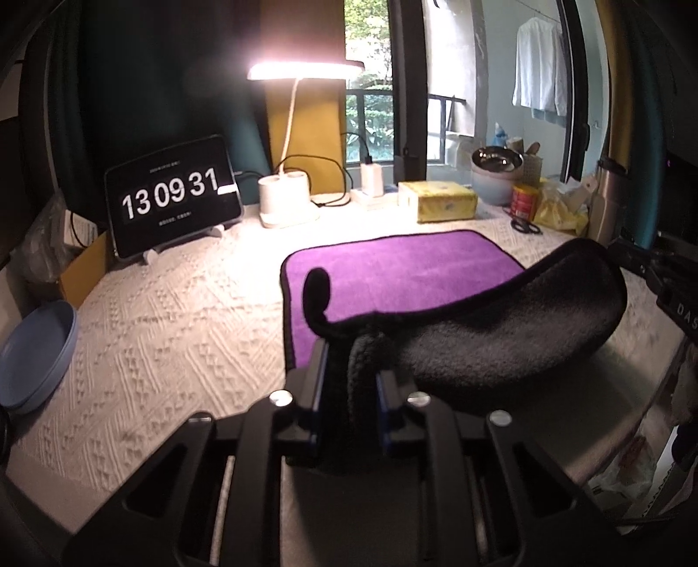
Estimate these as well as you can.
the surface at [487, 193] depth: 0.49 meters
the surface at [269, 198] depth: 0.44 meters
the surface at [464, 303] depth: 0.16 meters
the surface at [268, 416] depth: 0.07 meters
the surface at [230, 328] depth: 0.24 meters
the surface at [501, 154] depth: 0.47 meters
